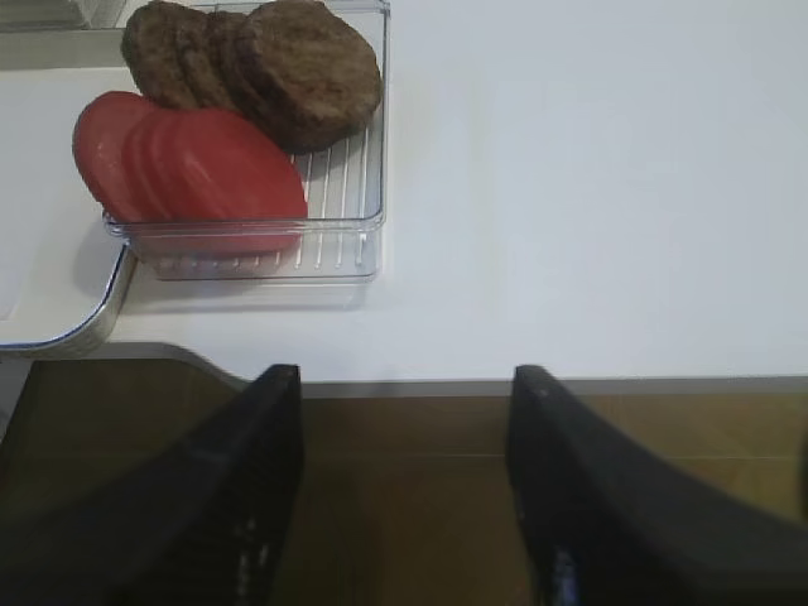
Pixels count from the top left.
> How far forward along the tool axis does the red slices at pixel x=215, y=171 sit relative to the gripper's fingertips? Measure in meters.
Around 0.192 meters forward.
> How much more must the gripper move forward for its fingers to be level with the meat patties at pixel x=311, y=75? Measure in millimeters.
Estimated 272 millimeters.
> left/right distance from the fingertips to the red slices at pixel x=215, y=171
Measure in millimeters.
That's 91 millimeters to the left.
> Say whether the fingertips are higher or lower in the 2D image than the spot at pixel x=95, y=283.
The fingertips are lower in the 2D image.
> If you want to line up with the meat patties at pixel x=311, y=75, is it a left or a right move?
Left, as far as I can tell.
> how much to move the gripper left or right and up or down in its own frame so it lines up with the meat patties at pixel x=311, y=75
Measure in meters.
It's 0.053 meters to the left and 0.049 meters up.
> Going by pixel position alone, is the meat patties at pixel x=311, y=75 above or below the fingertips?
The meat patties at pixel x=311, y=75 appears above the fingertips in the camera image.
